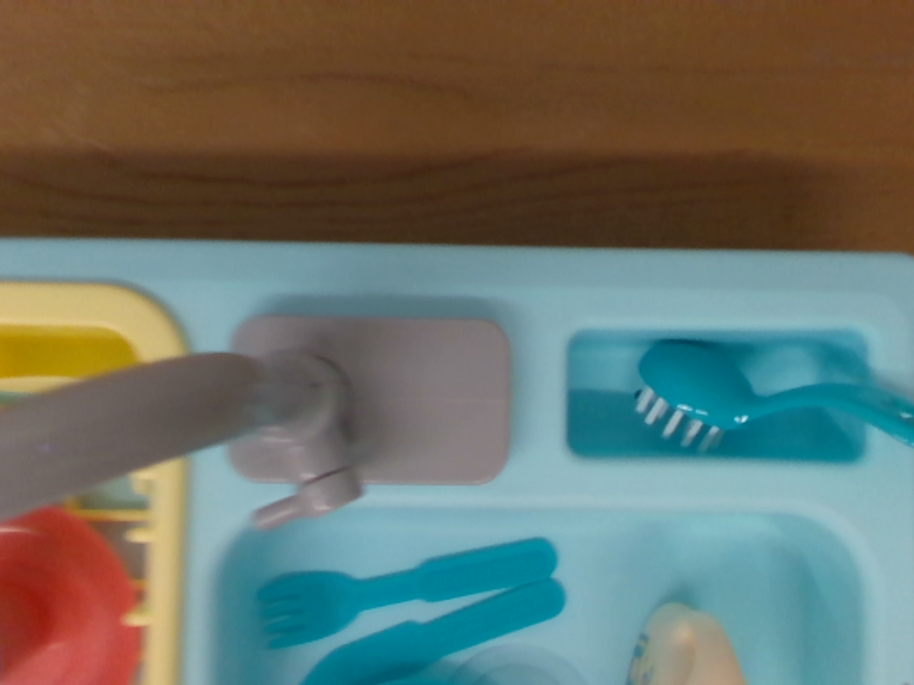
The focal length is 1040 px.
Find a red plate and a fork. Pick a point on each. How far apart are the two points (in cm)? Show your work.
Red plate: pixel (45, 583), depth ≈ 36.2 cm
Fork: pixel (306, 605), depth ≈ 37.6 cm
Difference across the image ≈ 8.8 cm
Depth difference = 37.6 - 36.2 = 1.4 cm
Distance = sqrt(difference across the image^2 + depth difference^2) = sqrt(8.8^2 + 1.4^2) = 8.9 cm
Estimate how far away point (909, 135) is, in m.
0.416
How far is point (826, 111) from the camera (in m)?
0.416
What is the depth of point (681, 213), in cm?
41.6
